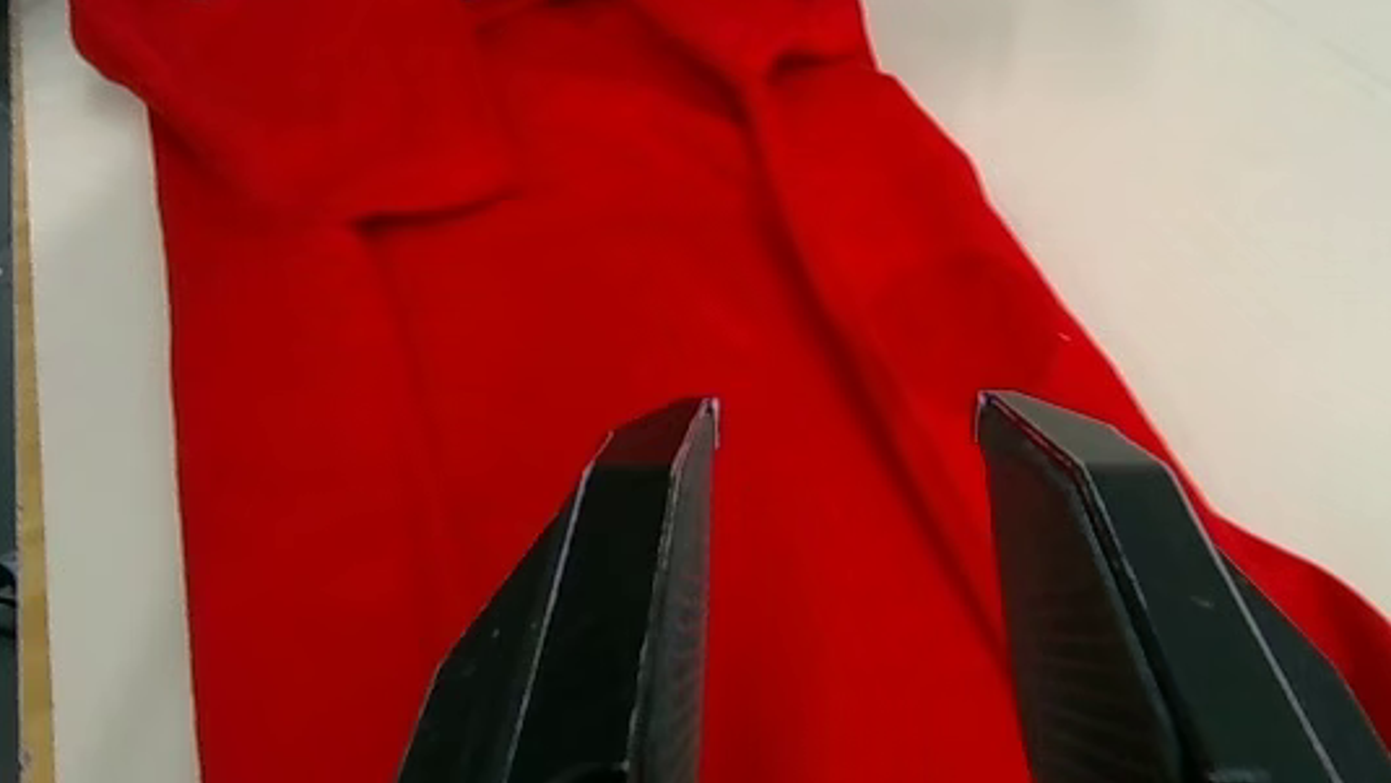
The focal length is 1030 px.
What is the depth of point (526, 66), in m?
0.31
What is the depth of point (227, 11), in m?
0.31
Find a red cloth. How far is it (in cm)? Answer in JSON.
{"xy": [565, 206], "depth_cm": 27.2}
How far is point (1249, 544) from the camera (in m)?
0.20
